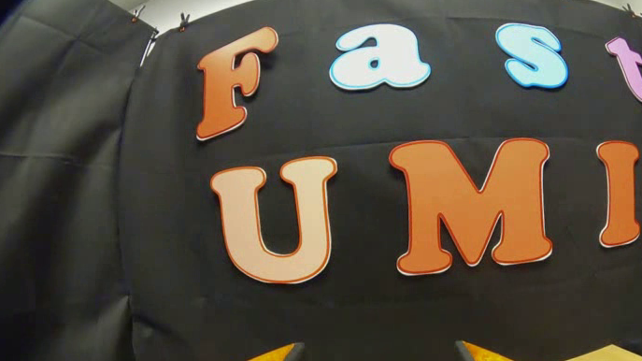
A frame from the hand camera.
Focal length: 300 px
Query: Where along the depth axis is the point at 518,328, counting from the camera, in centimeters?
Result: 47.7
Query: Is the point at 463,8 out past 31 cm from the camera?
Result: Yep
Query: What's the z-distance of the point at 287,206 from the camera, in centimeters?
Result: 66.9
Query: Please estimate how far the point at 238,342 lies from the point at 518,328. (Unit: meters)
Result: 0.716
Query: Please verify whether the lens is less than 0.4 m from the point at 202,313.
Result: Nope
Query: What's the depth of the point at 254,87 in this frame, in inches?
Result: 28.4
